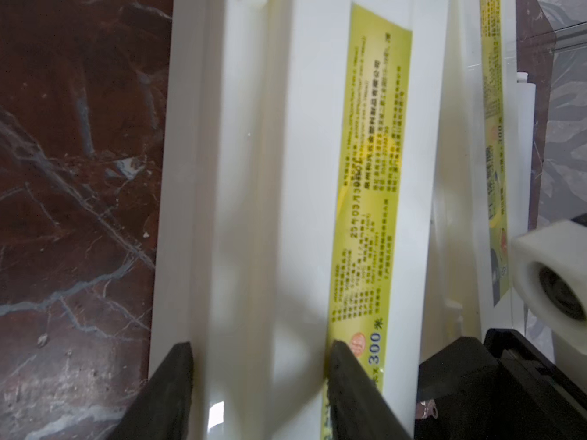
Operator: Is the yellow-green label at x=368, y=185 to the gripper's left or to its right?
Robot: Aligning the TCP with the yellow-green label at x=368, y=185 requires a shift to the right.
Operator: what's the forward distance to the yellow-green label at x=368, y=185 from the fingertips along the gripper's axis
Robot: The along-axis distance from the fingertips to the yellow-green label at x=368, y=185 works out to 2.4 centimeters.
